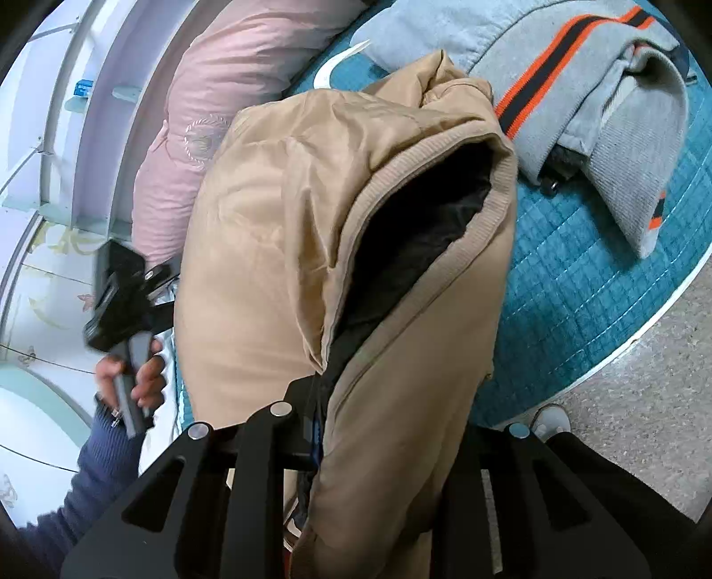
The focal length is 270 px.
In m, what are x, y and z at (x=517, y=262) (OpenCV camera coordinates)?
(0.105, -0.021, 0.155)

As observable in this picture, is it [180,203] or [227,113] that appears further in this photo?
[180,203]

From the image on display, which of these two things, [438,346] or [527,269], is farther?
[527,269]

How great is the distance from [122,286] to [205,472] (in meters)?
0.251

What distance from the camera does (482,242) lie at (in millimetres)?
66

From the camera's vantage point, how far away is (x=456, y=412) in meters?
0.063

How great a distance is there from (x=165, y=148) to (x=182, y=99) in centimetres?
15.9

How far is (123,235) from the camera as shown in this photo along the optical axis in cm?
103.3

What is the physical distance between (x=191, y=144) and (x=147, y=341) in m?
0.440

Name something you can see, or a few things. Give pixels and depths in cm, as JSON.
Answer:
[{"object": "pink padded jacket", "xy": [209, 120], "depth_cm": 40.7}]

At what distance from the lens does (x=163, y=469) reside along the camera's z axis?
4.9 centimetres

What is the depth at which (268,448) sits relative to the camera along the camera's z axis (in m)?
0.061

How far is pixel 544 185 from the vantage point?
0.457 feet

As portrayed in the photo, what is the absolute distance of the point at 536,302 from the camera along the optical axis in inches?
5.62

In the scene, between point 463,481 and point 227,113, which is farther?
point 227,113

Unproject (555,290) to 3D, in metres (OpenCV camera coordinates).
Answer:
(0.122, -0.003, 0.135)

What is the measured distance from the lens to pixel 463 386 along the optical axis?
0.208ft

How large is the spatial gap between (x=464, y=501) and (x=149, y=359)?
11.91 inches
